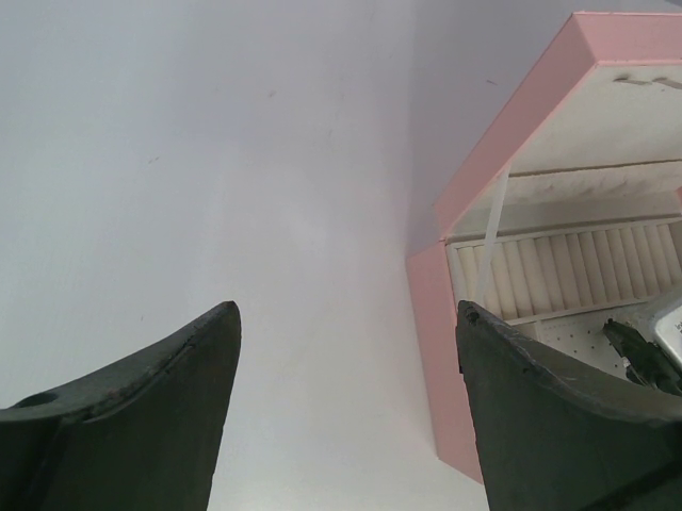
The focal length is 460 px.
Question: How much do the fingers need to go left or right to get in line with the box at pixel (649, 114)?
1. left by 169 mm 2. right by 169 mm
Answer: 2. right by 169 mm

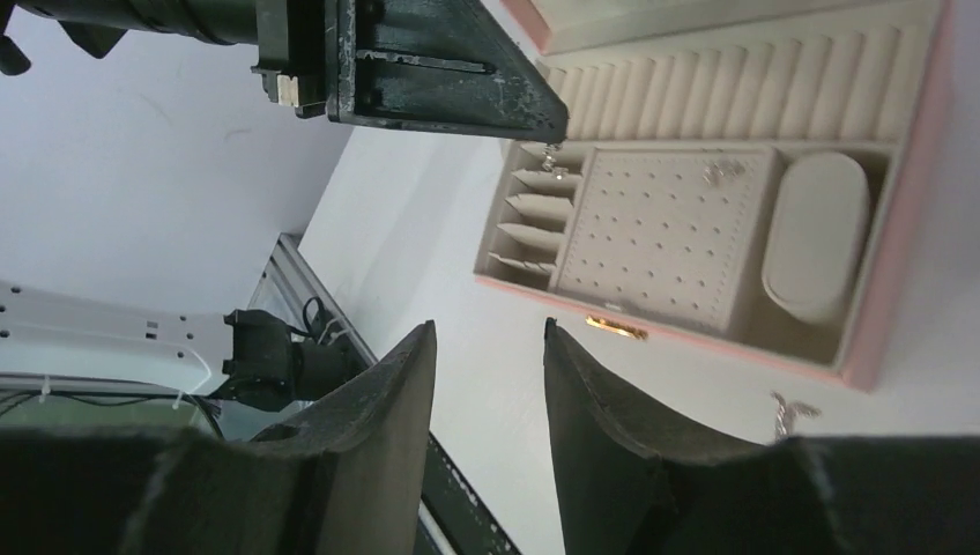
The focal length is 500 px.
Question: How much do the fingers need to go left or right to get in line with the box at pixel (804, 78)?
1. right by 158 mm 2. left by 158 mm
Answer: 1. right by 158 mm

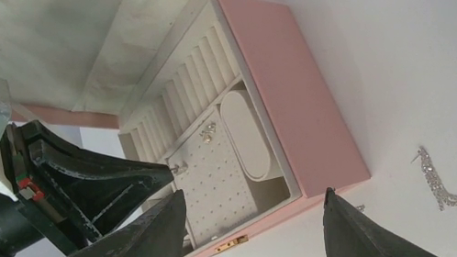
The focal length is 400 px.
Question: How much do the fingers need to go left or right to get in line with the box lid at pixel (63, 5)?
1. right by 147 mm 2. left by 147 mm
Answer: 2. left by 147 mm

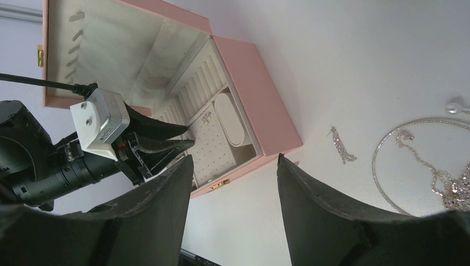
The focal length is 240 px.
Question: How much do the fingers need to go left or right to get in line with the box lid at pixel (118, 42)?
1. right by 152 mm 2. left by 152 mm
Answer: 2. left by 152 mm

